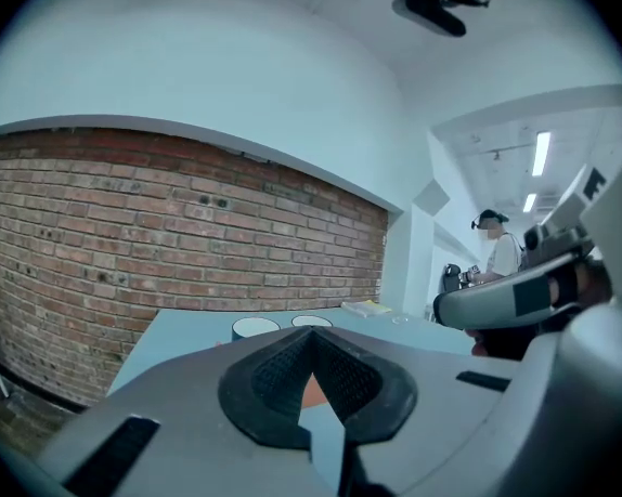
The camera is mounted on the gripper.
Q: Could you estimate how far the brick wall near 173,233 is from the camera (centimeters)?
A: 49.7
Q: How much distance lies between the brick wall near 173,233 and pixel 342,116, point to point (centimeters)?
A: 95.7
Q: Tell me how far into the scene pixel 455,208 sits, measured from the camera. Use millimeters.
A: 1720
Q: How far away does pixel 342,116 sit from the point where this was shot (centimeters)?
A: 72.0
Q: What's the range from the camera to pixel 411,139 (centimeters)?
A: 97.9
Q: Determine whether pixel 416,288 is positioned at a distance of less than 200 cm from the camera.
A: Yes.
